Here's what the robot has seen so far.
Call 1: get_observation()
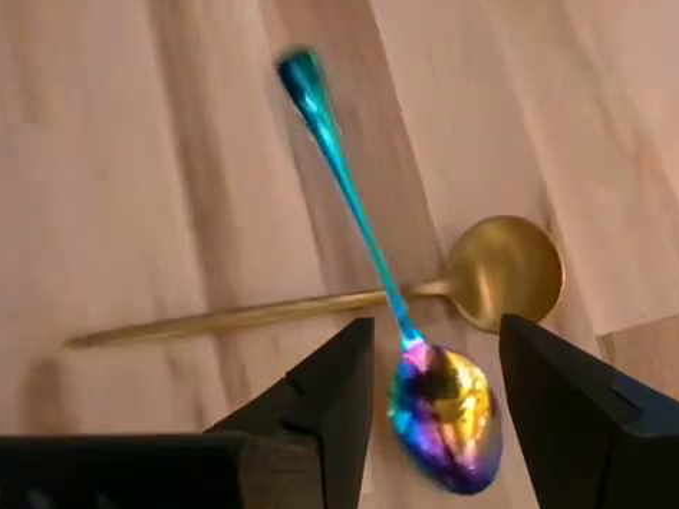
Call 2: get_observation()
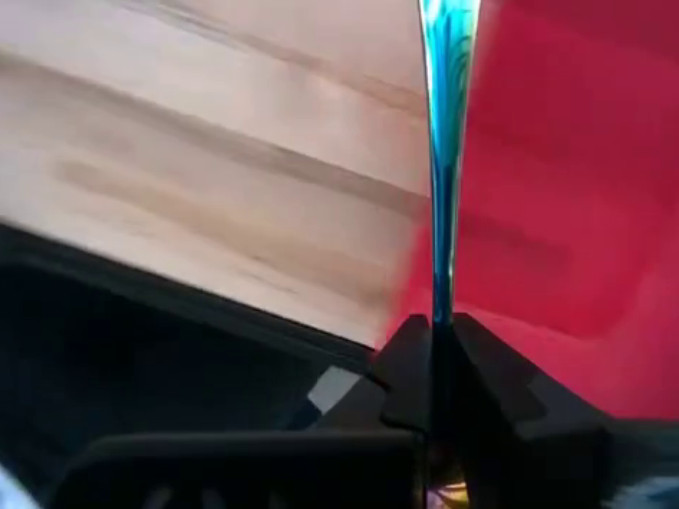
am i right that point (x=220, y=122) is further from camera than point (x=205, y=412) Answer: no
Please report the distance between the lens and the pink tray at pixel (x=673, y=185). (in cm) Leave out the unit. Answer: 19.3
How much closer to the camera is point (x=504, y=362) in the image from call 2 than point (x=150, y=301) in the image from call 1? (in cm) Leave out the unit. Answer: 10.5
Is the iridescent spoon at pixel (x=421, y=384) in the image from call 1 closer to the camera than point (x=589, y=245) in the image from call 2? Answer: yes
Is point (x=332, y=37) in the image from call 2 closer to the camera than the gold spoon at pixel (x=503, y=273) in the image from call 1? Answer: no
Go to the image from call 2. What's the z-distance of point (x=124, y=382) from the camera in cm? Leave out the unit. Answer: 31.7
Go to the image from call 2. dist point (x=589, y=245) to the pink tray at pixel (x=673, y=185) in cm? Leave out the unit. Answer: 4.5
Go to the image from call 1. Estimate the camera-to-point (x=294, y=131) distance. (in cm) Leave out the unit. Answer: 18.2
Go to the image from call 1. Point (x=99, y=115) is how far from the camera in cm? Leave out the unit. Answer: 19.6
